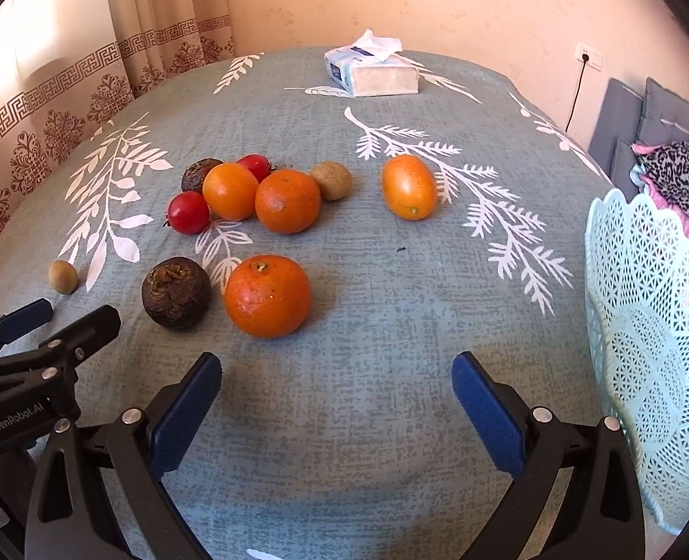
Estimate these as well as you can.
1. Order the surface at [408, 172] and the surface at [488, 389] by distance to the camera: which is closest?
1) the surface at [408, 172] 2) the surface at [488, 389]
2
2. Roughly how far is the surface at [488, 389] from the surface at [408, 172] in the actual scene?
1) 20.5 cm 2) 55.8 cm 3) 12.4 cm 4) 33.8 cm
3
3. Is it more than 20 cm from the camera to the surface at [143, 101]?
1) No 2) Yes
2
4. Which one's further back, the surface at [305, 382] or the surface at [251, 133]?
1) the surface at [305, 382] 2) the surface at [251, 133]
2
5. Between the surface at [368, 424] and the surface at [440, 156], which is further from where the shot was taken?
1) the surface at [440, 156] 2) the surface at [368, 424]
1
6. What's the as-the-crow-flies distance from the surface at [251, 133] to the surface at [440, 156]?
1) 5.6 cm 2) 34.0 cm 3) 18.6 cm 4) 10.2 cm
3
